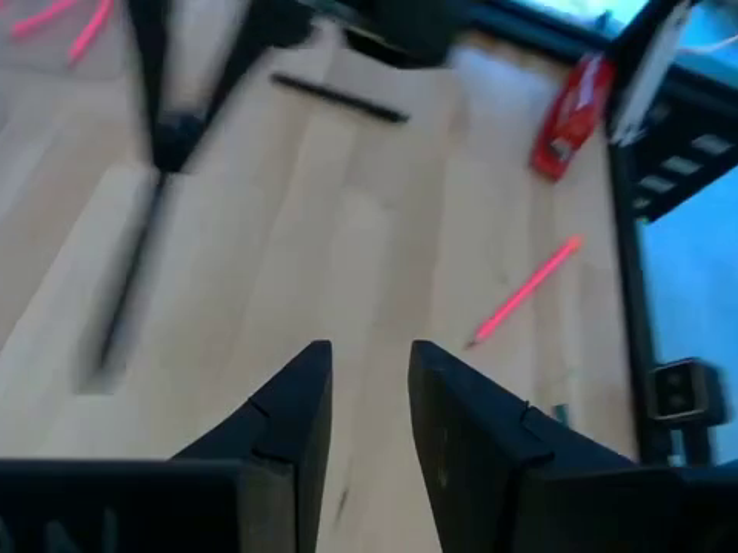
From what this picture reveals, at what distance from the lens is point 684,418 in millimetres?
395

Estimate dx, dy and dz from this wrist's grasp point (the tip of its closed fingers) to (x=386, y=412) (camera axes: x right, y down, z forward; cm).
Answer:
(1.1, 7.8, 25.2)

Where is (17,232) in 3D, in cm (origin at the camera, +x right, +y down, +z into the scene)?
(-25.3, -3.2, 33.7)

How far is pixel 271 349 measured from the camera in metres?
0.357

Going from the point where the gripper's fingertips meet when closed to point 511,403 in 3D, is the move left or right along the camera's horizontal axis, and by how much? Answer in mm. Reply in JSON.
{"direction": "right", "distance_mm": 20}

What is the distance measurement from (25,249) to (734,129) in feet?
2.685

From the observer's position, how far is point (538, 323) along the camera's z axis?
44.4cm

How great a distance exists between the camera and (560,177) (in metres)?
0.535

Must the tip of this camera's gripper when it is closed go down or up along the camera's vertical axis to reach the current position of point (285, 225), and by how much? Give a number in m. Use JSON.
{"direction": "up", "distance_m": 0.063}

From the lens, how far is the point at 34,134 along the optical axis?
1.236ft

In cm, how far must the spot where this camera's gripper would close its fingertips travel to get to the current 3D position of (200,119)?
13.8

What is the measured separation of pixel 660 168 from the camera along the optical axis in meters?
0.749

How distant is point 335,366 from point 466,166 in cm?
25.7

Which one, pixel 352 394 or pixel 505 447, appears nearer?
pixel 505 447

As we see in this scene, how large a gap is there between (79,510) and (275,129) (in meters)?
0.454

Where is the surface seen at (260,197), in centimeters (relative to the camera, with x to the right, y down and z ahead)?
(-9.2, -6.7, 41.6)

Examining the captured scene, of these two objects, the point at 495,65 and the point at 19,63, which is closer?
the point at 19,63

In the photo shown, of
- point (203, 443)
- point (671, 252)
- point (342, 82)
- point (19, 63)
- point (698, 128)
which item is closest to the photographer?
point (203, 443)

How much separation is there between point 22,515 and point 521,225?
496 mm

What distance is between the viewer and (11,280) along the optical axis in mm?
320

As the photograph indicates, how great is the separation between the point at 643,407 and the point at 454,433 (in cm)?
41.7

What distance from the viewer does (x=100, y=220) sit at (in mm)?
361

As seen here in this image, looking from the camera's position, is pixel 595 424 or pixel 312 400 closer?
pixel 312 400

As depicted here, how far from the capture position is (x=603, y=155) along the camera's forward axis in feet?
1.930

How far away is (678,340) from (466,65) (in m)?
1.400

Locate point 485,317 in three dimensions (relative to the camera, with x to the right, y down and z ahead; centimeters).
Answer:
(9.7, 3.5, 42.9)

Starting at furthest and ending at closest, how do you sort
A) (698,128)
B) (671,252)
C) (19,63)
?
(671,252) → (698,128) → (19,63)
